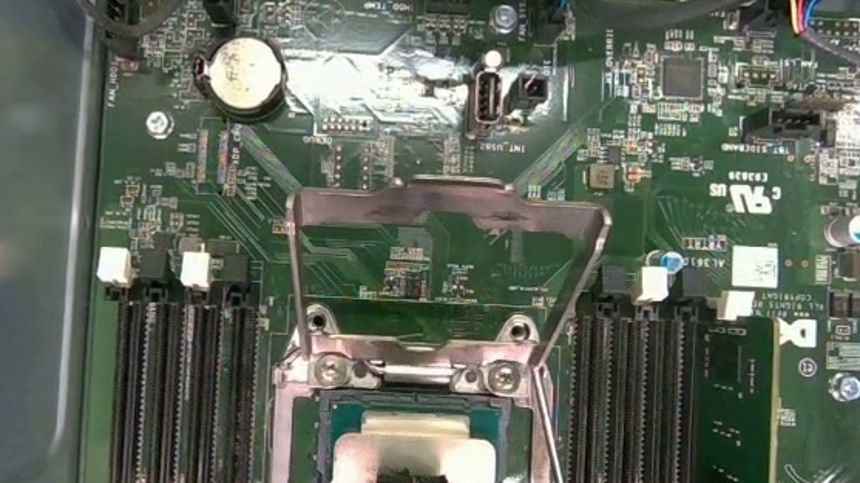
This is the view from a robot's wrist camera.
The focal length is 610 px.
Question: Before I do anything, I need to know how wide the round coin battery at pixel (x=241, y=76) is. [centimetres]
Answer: ~2.5 cm

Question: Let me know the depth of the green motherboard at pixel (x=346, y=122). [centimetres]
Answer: ~17.2 cm

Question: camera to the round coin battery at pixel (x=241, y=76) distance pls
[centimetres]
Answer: ~16.6 cm

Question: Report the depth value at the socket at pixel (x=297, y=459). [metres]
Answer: ~0.166 m

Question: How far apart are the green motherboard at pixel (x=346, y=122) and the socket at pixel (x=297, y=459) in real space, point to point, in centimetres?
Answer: ~9.4 cm

